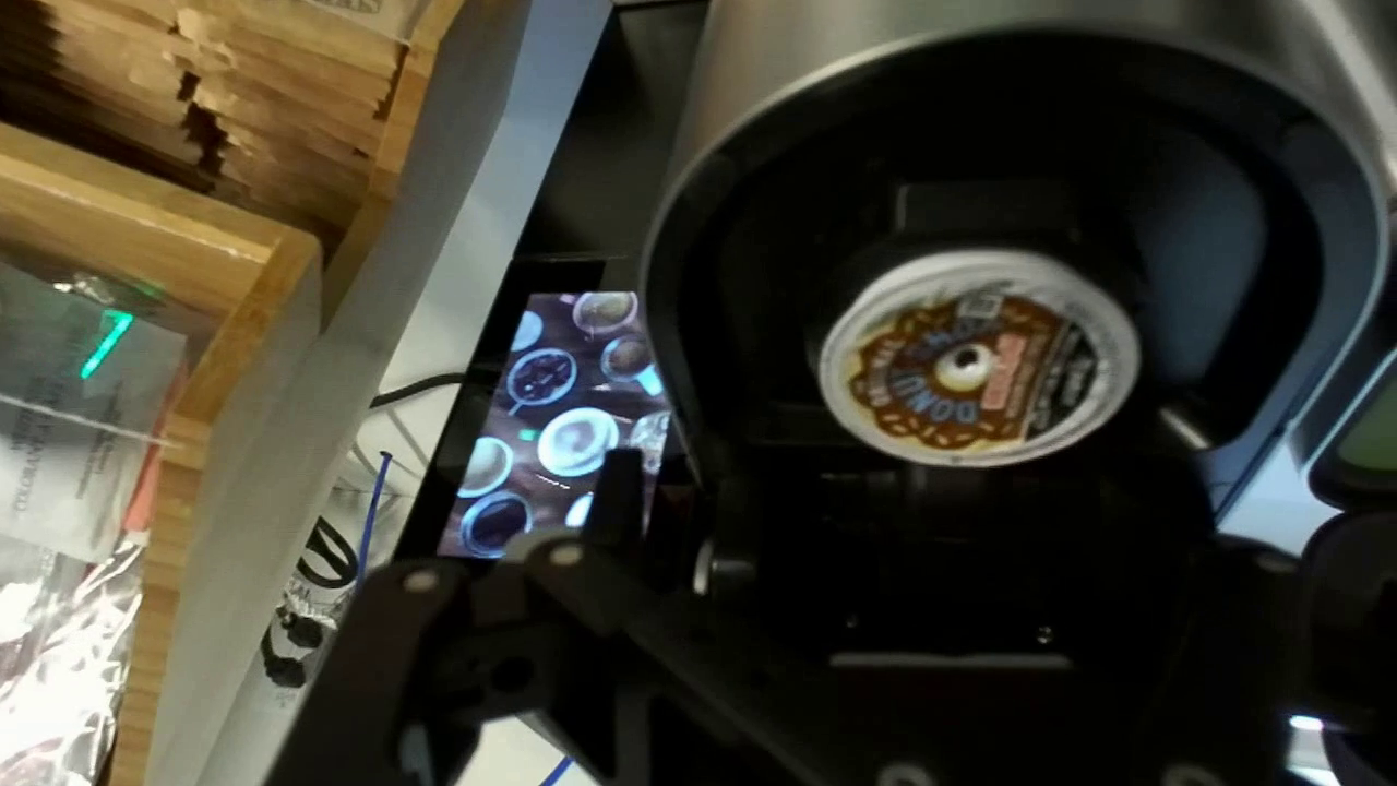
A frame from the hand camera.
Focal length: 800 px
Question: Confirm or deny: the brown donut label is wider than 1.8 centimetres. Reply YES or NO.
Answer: YES

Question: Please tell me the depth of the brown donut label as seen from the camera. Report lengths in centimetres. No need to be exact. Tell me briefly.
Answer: Estimated at 14 centimetres.

